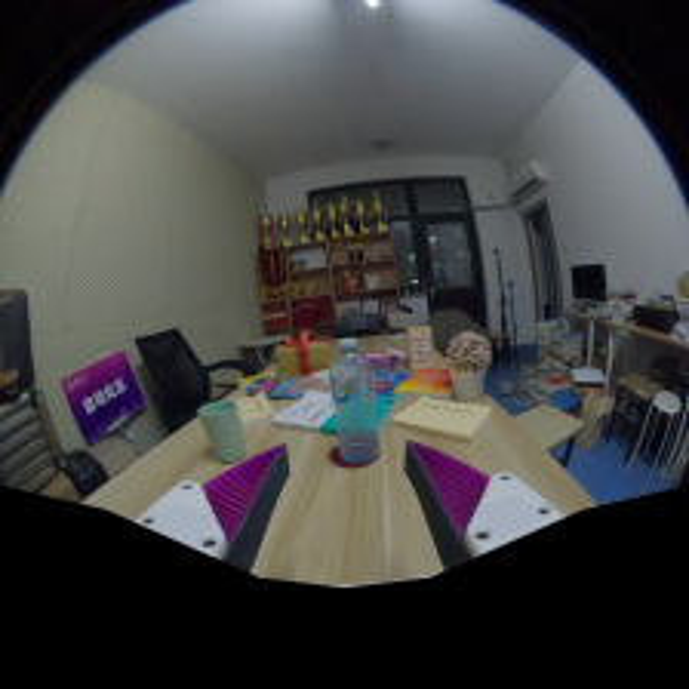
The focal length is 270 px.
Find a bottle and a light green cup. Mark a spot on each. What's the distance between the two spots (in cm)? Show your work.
Bottle: pixel (352, 379), depth ≈ 40.4 cm
Light green cup: pixel (219, 422), depth ≈ 43.8 cm
Gap across the image ≈ 25.6 cm
Depth gap = 43.8 − 40.4 = 3.4 cm
Straight-line distance = √(gap across the image² + depth gap²) = √(25.6² + 3.4²) = 25.8 cm
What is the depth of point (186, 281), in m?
2.032
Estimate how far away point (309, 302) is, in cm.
338.8
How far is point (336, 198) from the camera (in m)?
3.346
